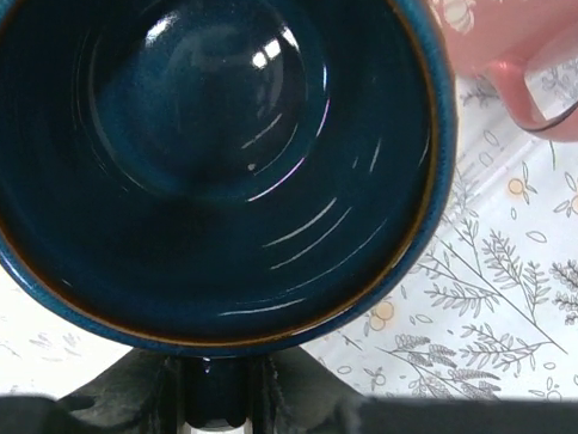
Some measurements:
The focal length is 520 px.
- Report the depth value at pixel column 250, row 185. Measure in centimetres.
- 12.6 centimetres
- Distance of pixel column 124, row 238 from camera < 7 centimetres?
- no
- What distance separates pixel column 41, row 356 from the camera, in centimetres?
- 24.4 centimetres
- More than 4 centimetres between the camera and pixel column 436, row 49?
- yes
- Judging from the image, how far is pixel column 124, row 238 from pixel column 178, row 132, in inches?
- 1.1 inches
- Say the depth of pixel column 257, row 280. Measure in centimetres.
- 11.1 centimetres
